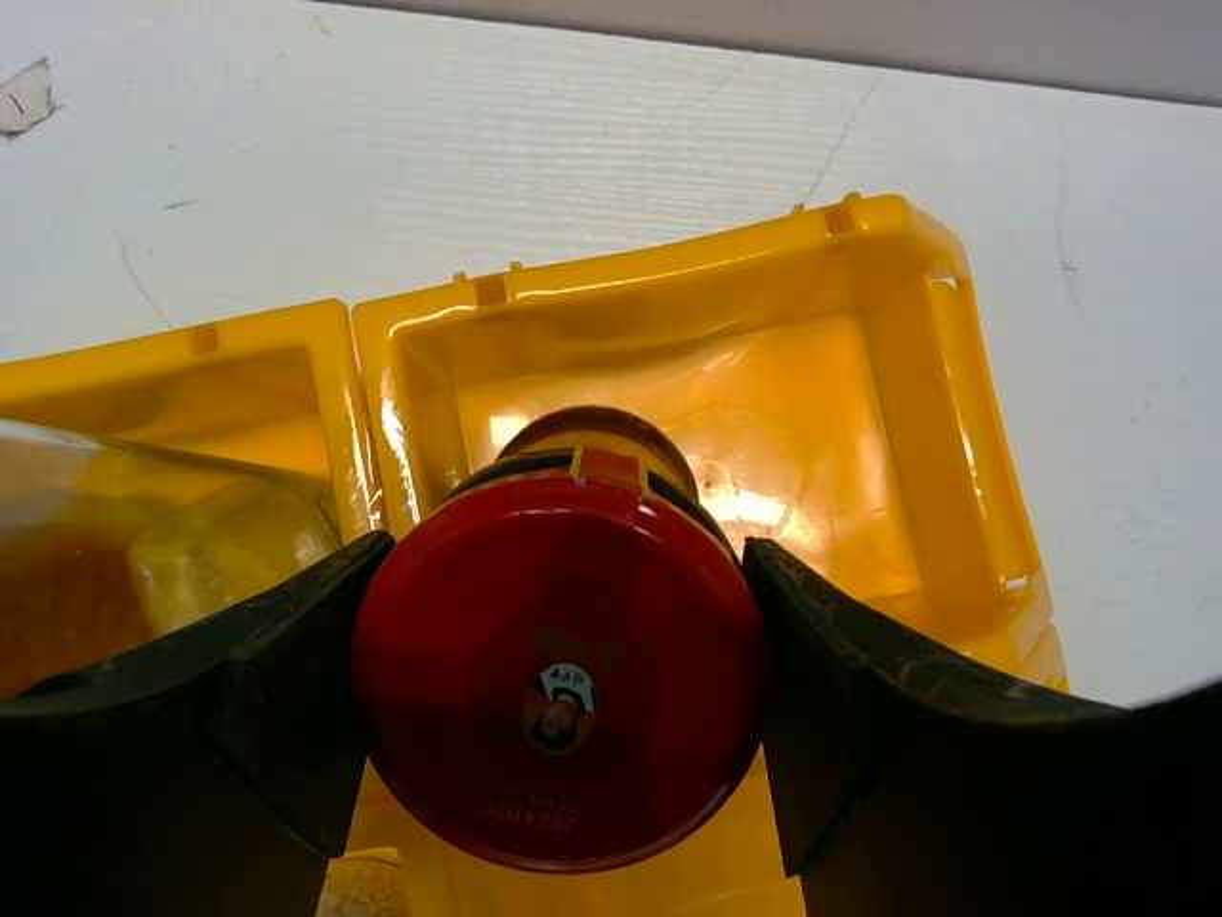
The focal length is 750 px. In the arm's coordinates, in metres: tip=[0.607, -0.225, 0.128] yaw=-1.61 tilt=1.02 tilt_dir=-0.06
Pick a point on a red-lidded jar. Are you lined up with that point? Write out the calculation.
Red-lidded jar: at (558, 698)
Going straight down, the gripper lands at: (569, 550)
Gap right in the picture ≈ -0.002 m
Gap up in the picture ≈ -0.022 m
Picture right, in the arm's axes = (cos(yaw), sin(yaw)) = (cos(-1.61), sin(-1.61)) = (-0.039, -0.999)
Picture up, in the arm's axes = (-sin(yaw), cos(yaw)) = (0.999, -0.039)
Move = gap right * picture right + gap up * picture up = -0.002 * (-0.039, -0.999) + (-0.022) * (0.999, -0.039) = (-0.022, 0.003) m
Goal = tip + move = (0.607, -0.225) + (-0.022, 0.003) = (0.585, -0.222) m
Length of the move = sqrt((-0.022)^2 + 0.003^2) = 0.022 m
Lined up (within 0.02 m)? 0.022 >= 0.02, so no
